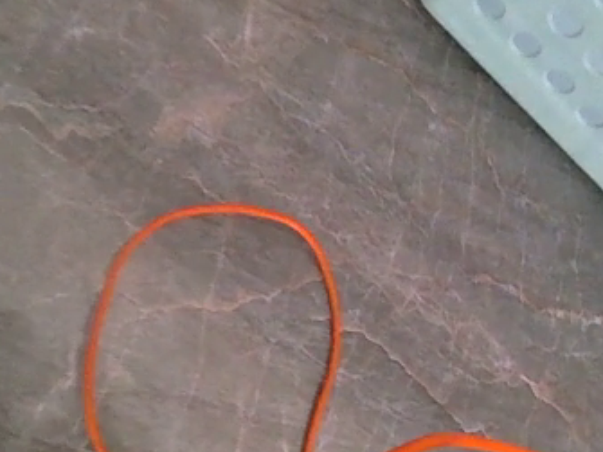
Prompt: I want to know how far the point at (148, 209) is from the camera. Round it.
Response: 17 cm

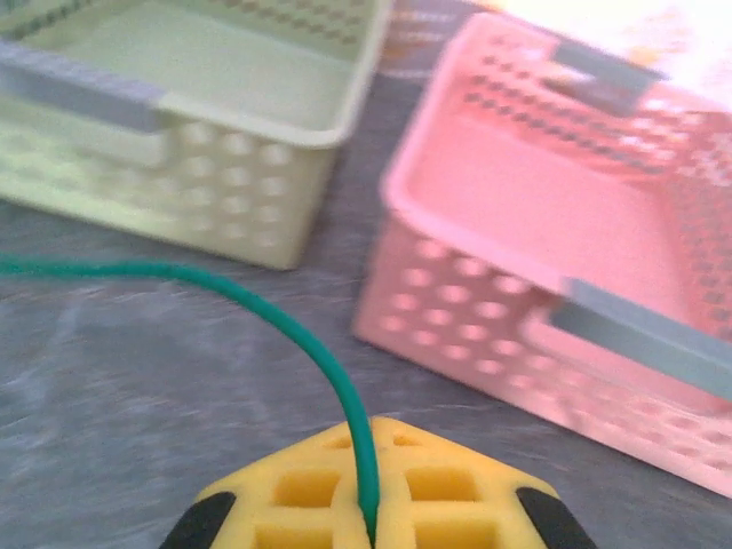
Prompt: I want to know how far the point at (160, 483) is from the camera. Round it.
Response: 15 cm

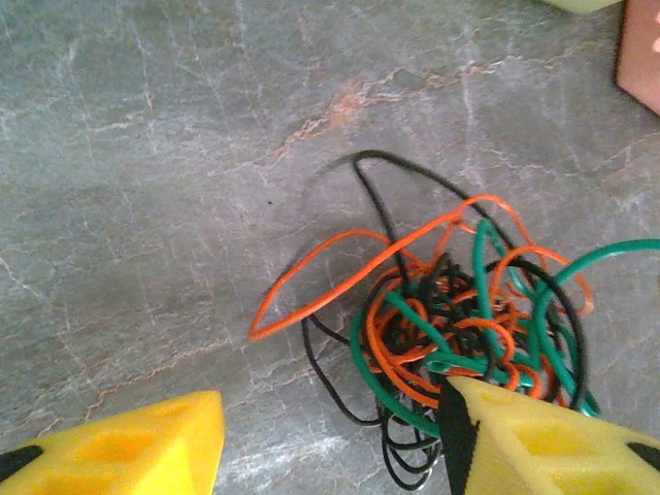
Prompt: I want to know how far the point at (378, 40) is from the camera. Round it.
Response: 15 cm

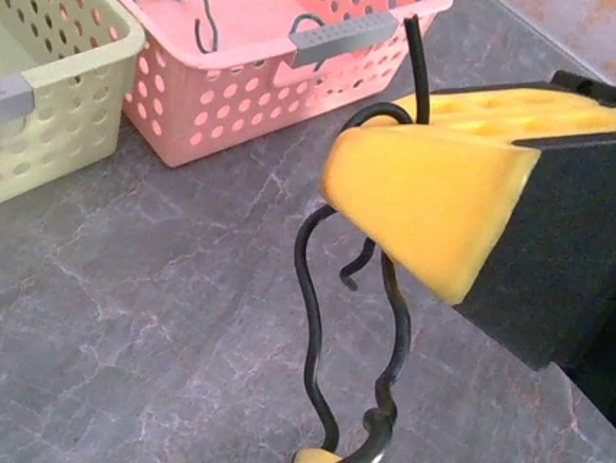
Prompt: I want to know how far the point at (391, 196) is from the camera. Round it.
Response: 12 cm

